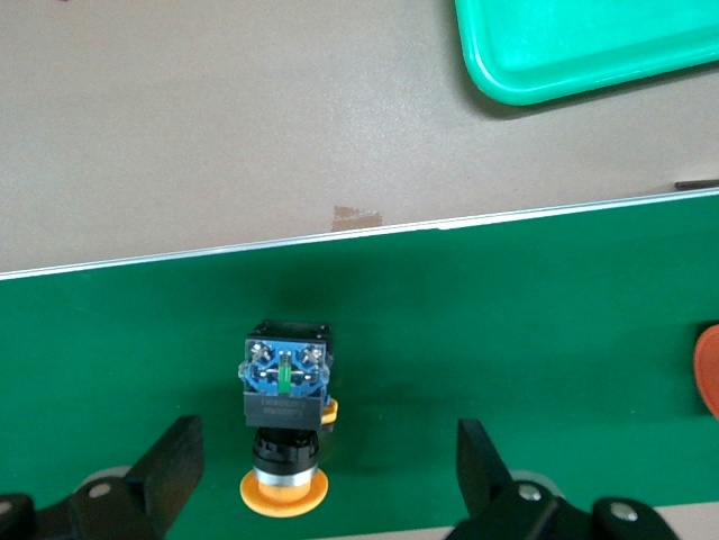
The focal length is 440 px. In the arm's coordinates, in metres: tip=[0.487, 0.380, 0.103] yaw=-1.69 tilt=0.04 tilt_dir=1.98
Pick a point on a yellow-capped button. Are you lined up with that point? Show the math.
Yellow-capped button: pixel (287, 388)
Going straight down, the gripper lands at: (337, 407)
Gap right in the image ≈ -0.016 m
Gap up in the image ≈ 0.018 m
Image right, in the arm's axes = (cos(yaw), sin(yaw)) = (cos(-1.69), sin(-1.69)) = (-0.119, -0.993)
Image up, in the arm's axes = (-sin(yaw), cos(yaw)) = (0.993, -0.119)
Move = gap right × image right + gap up × image up = -0.016 × (-0.119, -0.993) + 0.018 × (0.993, -0.119) = (0.020, 0.014) m
Target = tip + move = (0.487, 0.380) + (0.020, 0.014) = (0.507, 0.394) m
Distance to move = √(0.020² + 0.014²) = 0.024 m
Lined up (within 0.02 m)? 0.024 ≥ 0.02, so no
